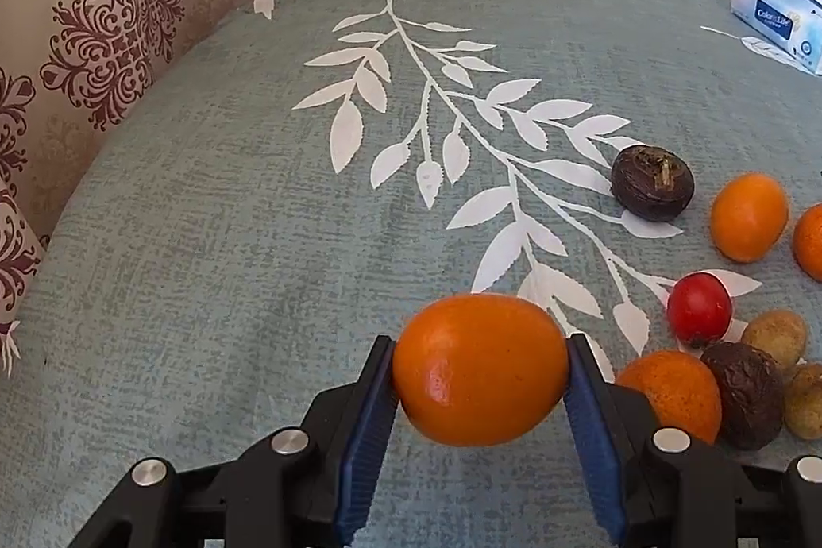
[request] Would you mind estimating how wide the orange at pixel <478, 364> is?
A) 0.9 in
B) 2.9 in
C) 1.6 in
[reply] C)
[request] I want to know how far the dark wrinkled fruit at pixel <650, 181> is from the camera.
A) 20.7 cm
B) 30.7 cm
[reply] A)
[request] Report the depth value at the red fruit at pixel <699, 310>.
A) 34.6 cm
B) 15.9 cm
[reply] B)
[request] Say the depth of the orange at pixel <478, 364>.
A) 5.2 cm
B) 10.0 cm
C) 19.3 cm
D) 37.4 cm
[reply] B)
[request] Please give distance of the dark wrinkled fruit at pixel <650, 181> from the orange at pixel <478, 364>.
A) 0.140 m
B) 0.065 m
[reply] A)
